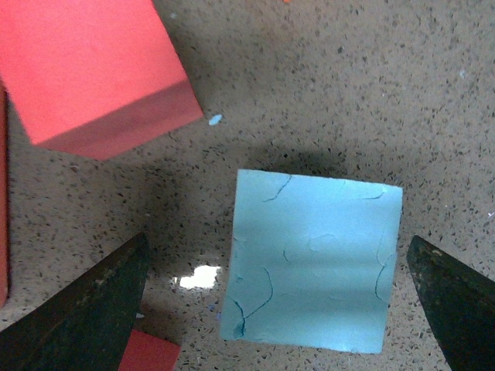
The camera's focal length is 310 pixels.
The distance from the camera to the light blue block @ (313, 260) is 4 inches.
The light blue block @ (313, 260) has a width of 2 inches.
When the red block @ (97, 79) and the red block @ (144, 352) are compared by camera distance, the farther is the red block @ (144, 352).
